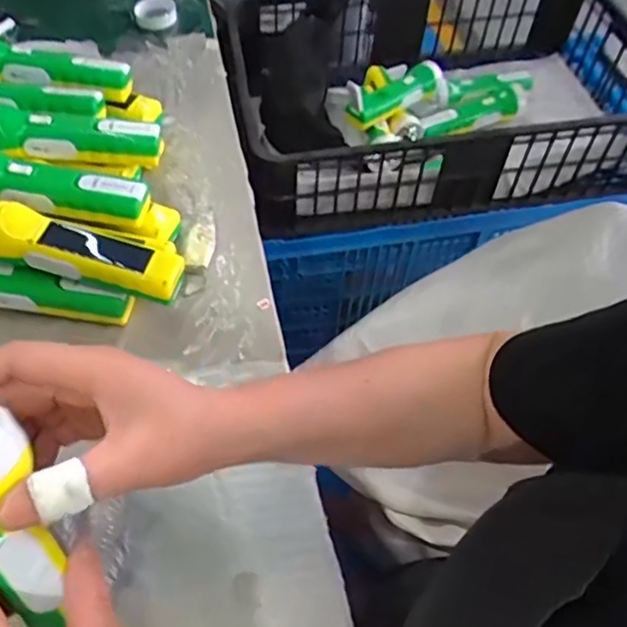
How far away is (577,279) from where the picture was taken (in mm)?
707

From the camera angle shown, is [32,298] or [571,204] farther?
[571,204]

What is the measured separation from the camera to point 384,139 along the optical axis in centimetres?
91.6

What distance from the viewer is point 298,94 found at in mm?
887

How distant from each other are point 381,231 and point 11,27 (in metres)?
0.559

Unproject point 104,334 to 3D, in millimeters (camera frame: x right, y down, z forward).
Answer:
(-183, 19, 511)

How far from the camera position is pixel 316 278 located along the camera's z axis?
36.59 inches

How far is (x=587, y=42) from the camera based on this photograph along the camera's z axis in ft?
3.631

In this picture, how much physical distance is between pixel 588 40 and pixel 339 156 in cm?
59.0

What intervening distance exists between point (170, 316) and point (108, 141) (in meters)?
0.194

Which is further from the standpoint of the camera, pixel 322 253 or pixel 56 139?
pixel 322 253

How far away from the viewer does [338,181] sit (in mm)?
826

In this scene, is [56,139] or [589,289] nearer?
[56,139]

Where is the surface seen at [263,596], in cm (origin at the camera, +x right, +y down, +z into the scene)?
(-3.4, 18.9, 38.3)

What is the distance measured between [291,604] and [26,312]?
328mm

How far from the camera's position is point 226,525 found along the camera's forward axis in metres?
0.407

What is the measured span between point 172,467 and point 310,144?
2.327ft

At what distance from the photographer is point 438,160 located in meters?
0.836

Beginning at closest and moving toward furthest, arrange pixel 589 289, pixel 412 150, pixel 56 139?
pixel 56 139 → pixel 589 289 → pixel 412 150

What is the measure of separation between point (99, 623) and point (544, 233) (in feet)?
2.163

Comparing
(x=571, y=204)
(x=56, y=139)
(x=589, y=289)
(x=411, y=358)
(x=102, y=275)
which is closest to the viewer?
(x=411, y=358)

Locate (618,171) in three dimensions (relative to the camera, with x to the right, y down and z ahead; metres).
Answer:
(0.440, -0.202, 0.946)

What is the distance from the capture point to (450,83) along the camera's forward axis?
1007mm
